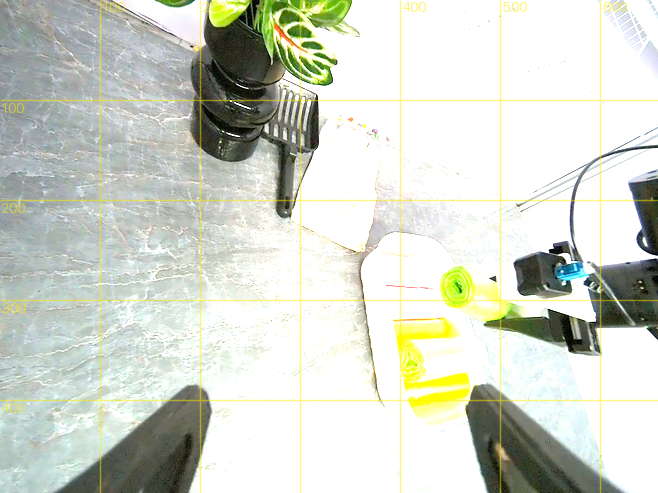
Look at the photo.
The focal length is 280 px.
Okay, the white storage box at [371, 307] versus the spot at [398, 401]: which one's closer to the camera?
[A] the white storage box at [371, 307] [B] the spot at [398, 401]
[B] the spot at [398, 401]
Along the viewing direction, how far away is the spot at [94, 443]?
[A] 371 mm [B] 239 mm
[B] 239 mm
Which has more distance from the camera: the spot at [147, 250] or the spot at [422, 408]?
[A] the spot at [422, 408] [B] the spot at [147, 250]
[A] the spot at [422, 408]
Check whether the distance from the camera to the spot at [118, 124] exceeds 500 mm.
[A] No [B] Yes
[A] No
